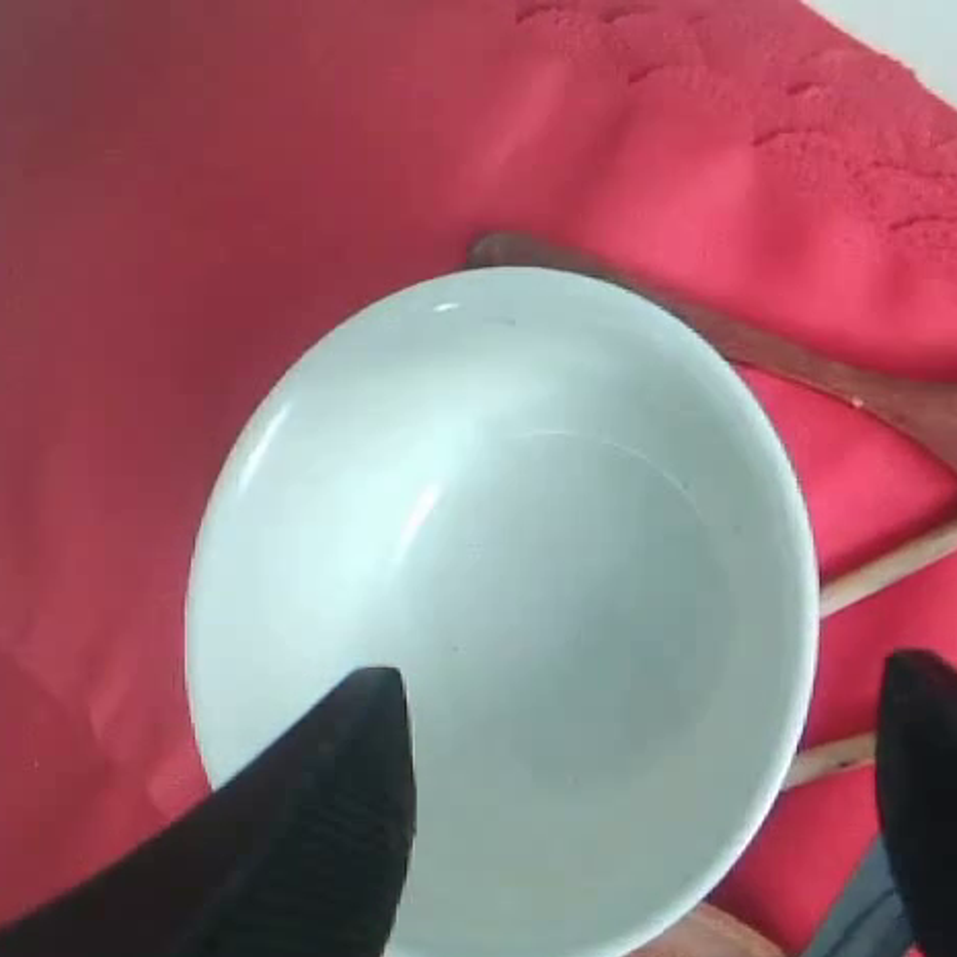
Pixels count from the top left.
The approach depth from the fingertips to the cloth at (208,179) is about 18.4 cm.
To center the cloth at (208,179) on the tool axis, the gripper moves 11.2 cm left and 4.7 cm up.
